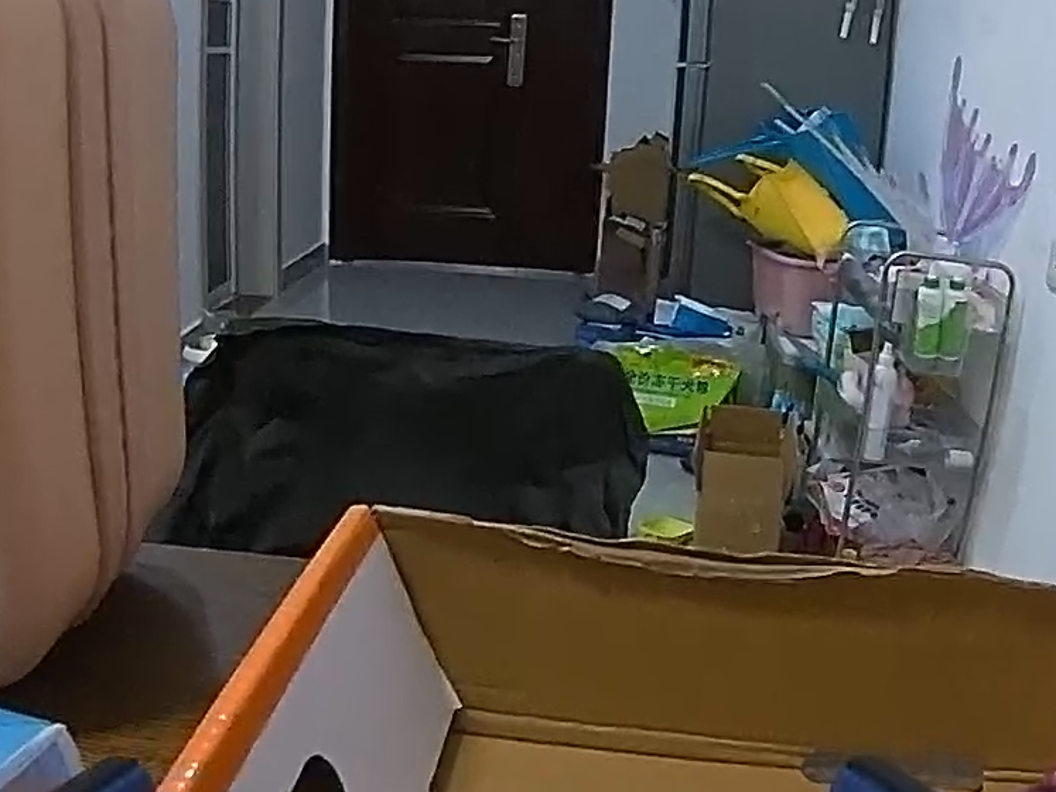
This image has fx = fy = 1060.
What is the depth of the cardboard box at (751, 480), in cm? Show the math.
Actual size ≈ 17.5 cm
Opposite edges: (698, 475), (789, 485)
Size in the image = sqrt((789 - 698)^2 + (485 - 475)^2) = 92 px
Depth = focal length * actual size / size in the image = 1060 * 17.5 / 92 = 201.6 cm
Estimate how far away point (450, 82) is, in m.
4.220
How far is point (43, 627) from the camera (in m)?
0.289
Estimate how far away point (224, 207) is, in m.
3.502
